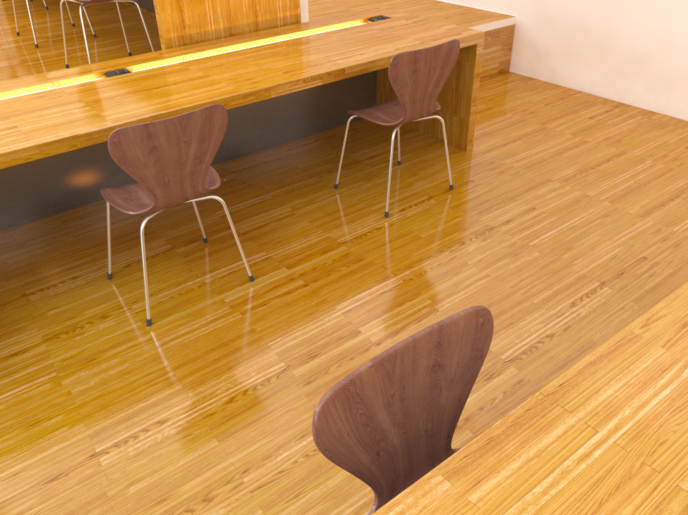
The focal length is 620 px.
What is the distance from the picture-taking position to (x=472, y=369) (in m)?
1.11

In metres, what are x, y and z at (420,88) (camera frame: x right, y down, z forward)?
(0.31, -0.69, 2.55)

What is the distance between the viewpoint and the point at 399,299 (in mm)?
2232

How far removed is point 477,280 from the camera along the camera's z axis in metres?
2.32

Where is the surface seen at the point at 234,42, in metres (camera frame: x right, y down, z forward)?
(-0.51, -1.00, 2.91)

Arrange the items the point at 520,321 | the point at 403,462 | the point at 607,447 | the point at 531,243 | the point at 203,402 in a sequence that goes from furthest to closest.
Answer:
the point at 531,243
the point at 520,321
the point at 203,402
the point at 403,462
the point at 607,447

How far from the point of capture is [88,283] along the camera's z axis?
2.34m

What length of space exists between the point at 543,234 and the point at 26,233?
2.19 meters

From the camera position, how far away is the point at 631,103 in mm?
3853

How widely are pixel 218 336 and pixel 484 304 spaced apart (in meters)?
0.92

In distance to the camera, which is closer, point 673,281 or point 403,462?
point 403,462

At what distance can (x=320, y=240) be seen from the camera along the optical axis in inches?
101

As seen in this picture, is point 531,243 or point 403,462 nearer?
point 403,462

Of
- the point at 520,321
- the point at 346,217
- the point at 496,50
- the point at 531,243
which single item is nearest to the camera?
the point at 520,321

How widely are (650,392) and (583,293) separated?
1.29 metres

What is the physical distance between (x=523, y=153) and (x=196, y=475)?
2.39 metres

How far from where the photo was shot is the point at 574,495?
855 mm

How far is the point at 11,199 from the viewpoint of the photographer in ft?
8.71

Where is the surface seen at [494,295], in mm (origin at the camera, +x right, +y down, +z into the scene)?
(541, 135, 2244)

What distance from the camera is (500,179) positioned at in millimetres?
3027

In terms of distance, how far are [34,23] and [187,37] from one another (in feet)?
6.96

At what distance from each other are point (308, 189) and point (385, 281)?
2.71 feet

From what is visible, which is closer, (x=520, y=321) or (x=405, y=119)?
(x=520, y=321)
